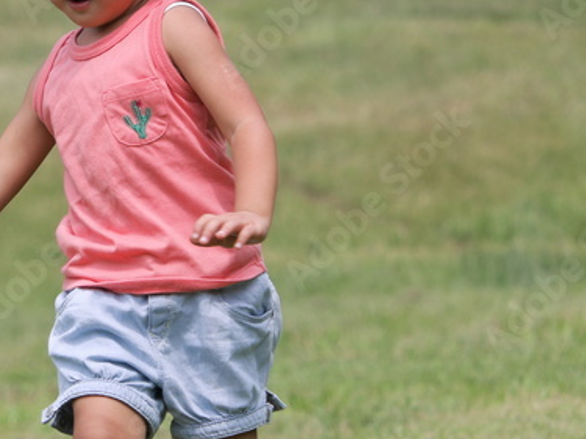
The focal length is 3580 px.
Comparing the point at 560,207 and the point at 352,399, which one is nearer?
the point at 352,399

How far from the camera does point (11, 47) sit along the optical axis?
28042 mm

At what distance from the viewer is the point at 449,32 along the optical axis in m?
26.3

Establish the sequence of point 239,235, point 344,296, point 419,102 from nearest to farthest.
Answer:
point 239,235
point 344,296
point 419,102

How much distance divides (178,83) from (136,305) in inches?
21.8

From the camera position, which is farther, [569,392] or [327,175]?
[327,175]

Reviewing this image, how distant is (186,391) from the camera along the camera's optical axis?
8.21 metres

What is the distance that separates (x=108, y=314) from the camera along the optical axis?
826 centimetres

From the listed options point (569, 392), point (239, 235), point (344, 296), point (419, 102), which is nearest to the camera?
point (239, 235)

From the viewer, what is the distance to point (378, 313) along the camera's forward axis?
18905mm

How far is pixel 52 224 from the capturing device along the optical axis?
2311 cm

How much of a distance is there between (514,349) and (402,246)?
5091mm

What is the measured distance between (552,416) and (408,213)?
841 cm

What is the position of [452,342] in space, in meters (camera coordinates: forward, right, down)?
(17.33, 0.77, 0.60)

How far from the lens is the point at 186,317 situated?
8268 mm

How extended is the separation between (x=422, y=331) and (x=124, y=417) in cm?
990

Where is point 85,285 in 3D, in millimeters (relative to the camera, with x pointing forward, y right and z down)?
(8403, -488, 154)

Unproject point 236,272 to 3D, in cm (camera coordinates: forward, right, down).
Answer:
(833, -13, 12)

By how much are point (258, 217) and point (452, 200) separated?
1463cm

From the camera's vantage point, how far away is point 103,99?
847 cm

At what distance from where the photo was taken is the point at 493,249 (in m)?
21.1

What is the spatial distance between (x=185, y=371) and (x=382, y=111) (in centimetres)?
1622

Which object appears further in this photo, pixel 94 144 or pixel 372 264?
pixel 372 264
